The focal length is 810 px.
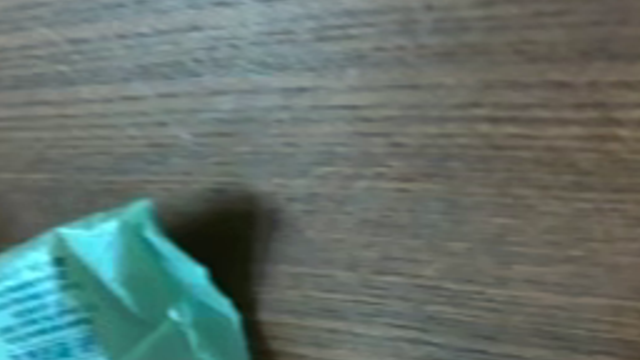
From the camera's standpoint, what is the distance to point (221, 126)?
13.3 cm

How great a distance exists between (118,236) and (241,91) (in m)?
0.030

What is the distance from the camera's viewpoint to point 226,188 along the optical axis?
5.31 inches

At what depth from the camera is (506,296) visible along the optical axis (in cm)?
11.6

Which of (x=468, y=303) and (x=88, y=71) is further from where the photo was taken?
(x=88, y=71)

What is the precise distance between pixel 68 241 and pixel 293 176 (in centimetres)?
3.8

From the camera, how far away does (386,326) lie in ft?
0.414

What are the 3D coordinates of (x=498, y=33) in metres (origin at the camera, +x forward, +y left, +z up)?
(0.109, -0.023, 0.019)

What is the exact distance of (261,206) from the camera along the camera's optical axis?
0.435 feet

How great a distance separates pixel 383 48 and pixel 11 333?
0.254 feet

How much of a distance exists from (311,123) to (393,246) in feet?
0.074

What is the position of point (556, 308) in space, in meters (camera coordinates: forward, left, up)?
(0.113, -0.032, -0.018)

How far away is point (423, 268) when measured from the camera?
121 millimetres

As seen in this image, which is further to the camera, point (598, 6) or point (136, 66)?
point (136, 66)

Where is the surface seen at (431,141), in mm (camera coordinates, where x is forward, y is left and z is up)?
(117, -16, 5)

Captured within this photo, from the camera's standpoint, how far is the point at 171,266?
12.9 centimetres

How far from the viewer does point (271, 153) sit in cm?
12.9

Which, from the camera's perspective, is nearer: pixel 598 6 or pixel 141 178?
pixel 598 6

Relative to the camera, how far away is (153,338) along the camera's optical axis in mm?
128

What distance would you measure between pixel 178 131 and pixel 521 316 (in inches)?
2.47

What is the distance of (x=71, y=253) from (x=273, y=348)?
3.7cm
